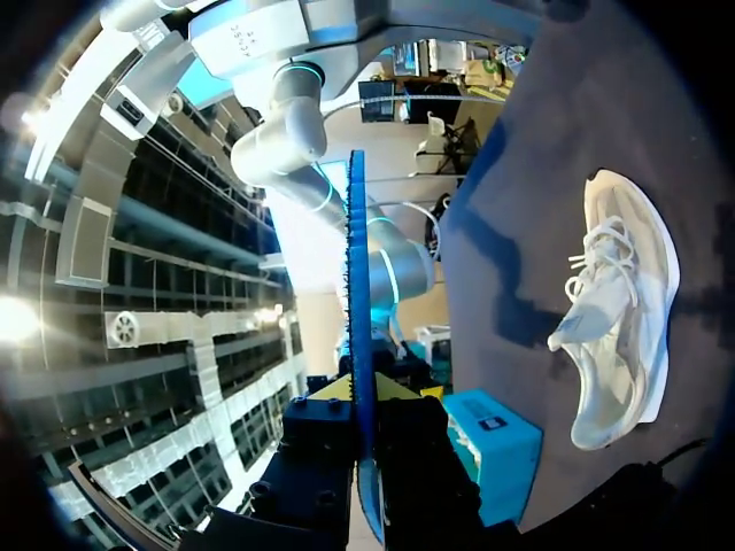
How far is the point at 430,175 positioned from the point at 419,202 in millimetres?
292

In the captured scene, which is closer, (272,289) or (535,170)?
(535,170)

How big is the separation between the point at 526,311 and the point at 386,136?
7.903 feet

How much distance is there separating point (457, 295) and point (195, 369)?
5.249 meters

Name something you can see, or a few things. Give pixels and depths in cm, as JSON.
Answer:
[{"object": "insole", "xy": [360, 346], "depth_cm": 8.5}]

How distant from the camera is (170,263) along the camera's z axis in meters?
3.840

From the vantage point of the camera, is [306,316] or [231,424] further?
[231,424]

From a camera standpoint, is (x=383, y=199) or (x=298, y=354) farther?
(x=298, y=354)

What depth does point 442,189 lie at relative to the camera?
2.197 m

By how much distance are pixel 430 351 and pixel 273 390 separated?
19.020 ft

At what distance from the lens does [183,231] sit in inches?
155.18

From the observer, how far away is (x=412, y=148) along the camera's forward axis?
2197mm

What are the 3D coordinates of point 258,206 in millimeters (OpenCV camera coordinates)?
(-3206, -2286, 6611)

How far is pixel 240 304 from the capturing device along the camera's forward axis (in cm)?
575.6

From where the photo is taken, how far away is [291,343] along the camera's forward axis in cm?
722.2

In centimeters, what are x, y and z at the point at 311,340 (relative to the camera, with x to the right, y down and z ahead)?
(-56.4, 62.1, 248.2)

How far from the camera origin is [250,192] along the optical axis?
6235 mm

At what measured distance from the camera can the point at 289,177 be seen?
1.434 feet
